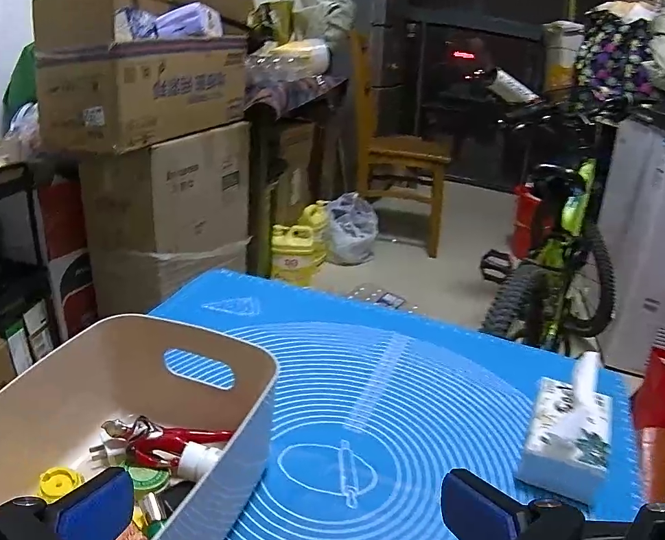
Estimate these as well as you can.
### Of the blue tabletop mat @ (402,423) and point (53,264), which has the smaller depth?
blue tabletop mat @ (402,423)

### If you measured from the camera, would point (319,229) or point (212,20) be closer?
point (212,20)

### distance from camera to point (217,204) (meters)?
1.3

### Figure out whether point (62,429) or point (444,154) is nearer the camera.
point (62,429)

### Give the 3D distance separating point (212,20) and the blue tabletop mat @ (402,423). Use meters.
1.1

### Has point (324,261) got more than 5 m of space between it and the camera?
no

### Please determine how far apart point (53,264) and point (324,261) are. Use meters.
1.1

